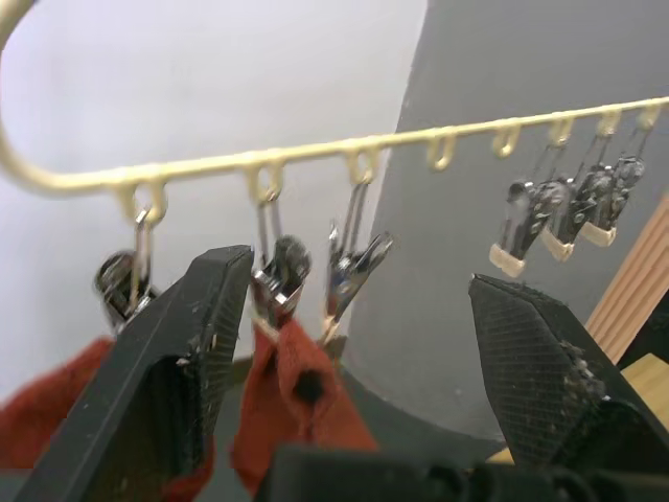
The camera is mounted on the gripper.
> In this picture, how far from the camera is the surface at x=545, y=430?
Approximately 7.1 cm.
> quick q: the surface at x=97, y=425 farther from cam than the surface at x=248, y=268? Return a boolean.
false
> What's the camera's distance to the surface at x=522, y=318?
8.3 cm, roughly.
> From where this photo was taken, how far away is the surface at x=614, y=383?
I'd say 6.4 cm.
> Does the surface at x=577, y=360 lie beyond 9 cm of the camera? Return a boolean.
false
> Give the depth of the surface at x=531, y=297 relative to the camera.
That's 8.5 cm.
